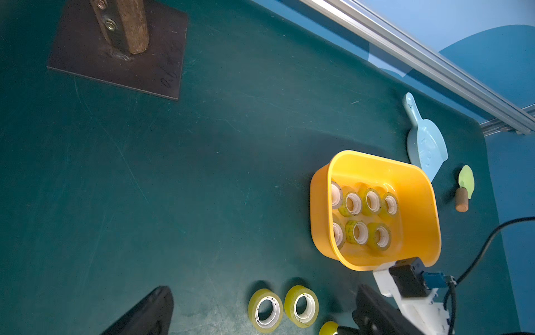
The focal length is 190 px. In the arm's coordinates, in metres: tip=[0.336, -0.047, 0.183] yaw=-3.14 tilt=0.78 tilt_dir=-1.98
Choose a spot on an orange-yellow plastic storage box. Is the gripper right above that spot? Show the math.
Orange-yellow plastic storage box: pixel (354, 168)
Where the gripper would land: (217, 247)
Error right in the picture: about 0.232 m
Error up in the picture: about 0.121 m
Picture right, in the arm's axes = (cos(yaw), sin(yaw)) = (cos(-3.14), sin(-3.14)) = (-1.000, -0.002)
Picture up, in the arm's axes = (-sin(yaw), cos(yaw)) = (0.002, -1.000)
Move = error right * picture right + error up * picture up = 0.232 * (-1.000, -0.002) + 0.121 * (0.002, -1.000) = (-0.232, -0.121) m
New position = tip + move = (0.336, -0.047) + (-0.232, -0.121) = (0.104, -0.168) m
Length of the move = sqrt((-0.232)^2 + (-0.121)^2) = 0.262 m
Lined up (within 0.02 m)? 0.262 >= 0.02, so no
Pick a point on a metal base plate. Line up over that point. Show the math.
Metal base plate: pixel (82, 54)
Where the gripper would land: (217, 247)
Error right in the picture: about -0.180 m
Error up in the picture: about 0.224 m
Picture right, in the arm's axes = (cos(yaw), sin(yaw)) = (cos(-3.14), sin(-3.14)) = (-1.000, -0.002)
Picture up, in the arm's axes = (-sin(yaw), cos(yaw)) = (0.002, -1.000)
Move = error right * picture right + error up * picture up = -0.180 * (-1.000, -0.002) + 0.224 * (0.002, -1.000) = (0.180, -0.224) m
New position = tip + move = (0.336, -0.047) + (0.180, -0.224) = (0.516, -0.271) m
Length of the move = sqrt(0.180^2 + (-0.224)^2) = 0.287 m
Lined up before moving (within 0.02 m)? 0.287 >= 0.02, so no
